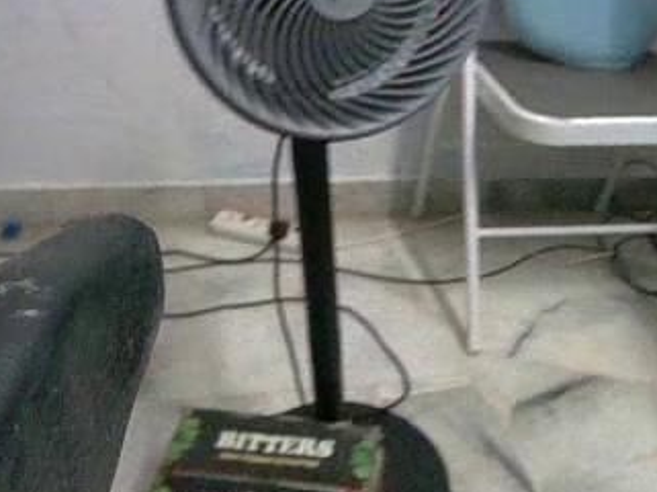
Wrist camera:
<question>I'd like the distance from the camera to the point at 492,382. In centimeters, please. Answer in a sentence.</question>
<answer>The z-distance from the camera to the point at 492,382 is 120.1 centimeters.</answer>
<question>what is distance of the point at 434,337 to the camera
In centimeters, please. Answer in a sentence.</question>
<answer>The camera sees the point at 434,337 at a depth of 127.6 centimeters.</answer>
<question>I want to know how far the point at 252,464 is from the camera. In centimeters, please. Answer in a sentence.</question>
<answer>The z-distance from the camera to the point at 252,464 is 89.4 centimeters.</answer>
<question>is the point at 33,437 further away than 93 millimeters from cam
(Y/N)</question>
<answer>N</answer>
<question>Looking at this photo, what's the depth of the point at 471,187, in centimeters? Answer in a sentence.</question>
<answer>Along the camera's viewing axis, the point at 471,187 is 124.2 centimeters out.</answer>
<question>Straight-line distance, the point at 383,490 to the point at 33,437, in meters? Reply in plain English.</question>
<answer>Straight-line distance, the point at 383,490 to the point at 33,437: 0.905 meters.</answer>
